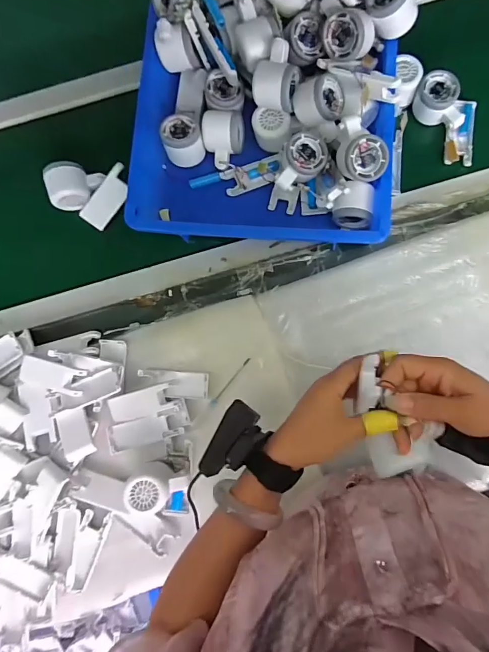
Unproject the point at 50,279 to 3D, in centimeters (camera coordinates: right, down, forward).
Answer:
(-31.9, -8.2, 72.6)

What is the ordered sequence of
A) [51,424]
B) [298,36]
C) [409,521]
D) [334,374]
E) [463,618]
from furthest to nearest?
[51,424]
[298,36]
[334,374]
[409,521]
[463,618]

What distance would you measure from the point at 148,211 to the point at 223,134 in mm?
158

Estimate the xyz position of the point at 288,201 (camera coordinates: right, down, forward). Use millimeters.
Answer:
(72, -189, 584)

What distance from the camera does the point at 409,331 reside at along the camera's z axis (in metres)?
0.549

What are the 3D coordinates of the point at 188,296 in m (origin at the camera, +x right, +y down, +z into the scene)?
(-0.078, -0.046, 0.615)

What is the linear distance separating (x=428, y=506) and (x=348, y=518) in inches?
2.61

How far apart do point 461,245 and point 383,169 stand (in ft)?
0.545

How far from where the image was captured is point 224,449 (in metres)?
0.383

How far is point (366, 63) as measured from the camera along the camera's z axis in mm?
530

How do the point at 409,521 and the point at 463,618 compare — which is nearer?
the point at 463,618

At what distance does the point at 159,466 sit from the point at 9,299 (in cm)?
37.3

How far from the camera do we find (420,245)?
55.2 centimetres

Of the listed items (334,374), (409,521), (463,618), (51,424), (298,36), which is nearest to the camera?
(463,618)

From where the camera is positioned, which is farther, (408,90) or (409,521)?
(408,90)

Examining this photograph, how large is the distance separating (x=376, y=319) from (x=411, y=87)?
34.9 cm

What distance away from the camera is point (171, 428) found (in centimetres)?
58.5

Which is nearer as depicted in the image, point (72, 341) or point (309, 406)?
point (309, 406)

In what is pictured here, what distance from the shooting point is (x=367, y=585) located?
0.849ft

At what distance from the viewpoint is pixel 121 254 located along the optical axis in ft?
2.540

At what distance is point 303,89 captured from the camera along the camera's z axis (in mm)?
528

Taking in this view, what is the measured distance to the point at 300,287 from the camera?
0.583 meters

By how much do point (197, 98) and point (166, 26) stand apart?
9.4cm
